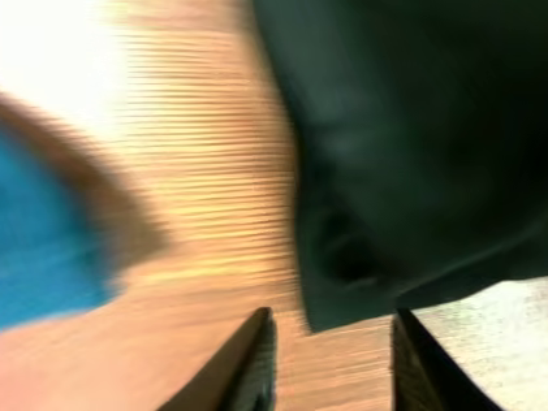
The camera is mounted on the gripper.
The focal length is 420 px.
Aligning the TCP with the black garment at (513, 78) requires a shift to the right.
Ignoring sideways offset, the black garment is ahead of the fingertips along the gripper's pointing direction by 10.3 cm.
